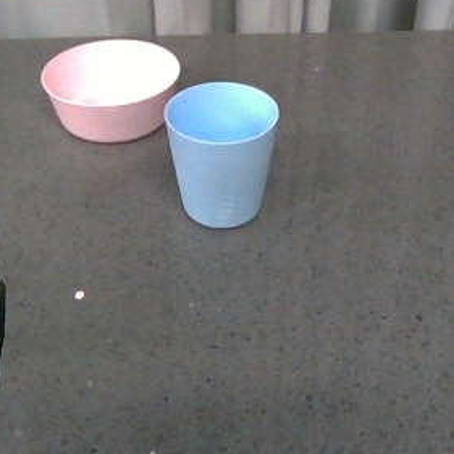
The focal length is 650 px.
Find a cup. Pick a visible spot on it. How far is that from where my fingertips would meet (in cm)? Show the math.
Where the fingertips would meet: pixel (265, 283), depth ≈ 10.0 cm
Cup: pixel (220, 123), depth ≈ 47.3 cm
Ahead = object depth - fingertip depth = 47.3 - 10.0 = 37.3 cm
Right of the fingertips ≈ -0.4 cm
Down from the fingertips ≈ -3.3 cm
Distance = √(ahead² + right² + down²) = √(37.3² + (-0.4)² + (-3.3)²) = 37.4 cm
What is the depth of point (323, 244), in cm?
44.2
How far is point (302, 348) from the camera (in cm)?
37.0
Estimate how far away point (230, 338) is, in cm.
37.5
